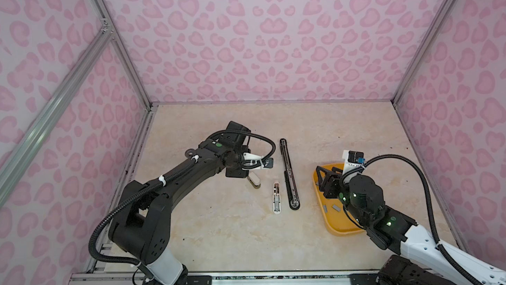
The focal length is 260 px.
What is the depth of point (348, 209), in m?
0.659
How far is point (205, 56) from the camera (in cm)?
108.4
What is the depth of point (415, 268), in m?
0.615
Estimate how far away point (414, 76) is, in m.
1.128
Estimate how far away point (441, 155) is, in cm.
99.4
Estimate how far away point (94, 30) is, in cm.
89.0
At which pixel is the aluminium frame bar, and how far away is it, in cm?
(103, 33), 91.1 cm
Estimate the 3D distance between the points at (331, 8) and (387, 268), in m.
0.839
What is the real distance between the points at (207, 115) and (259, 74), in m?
0.305
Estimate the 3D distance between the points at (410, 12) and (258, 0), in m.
0.552
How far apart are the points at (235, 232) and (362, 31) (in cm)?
87.0
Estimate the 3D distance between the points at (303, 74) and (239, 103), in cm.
32.8
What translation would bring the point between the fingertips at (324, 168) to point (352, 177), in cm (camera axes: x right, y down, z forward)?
2.2, -0.7, -17.9
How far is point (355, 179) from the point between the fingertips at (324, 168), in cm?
18.7
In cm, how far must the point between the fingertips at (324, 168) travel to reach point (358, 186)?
20.6
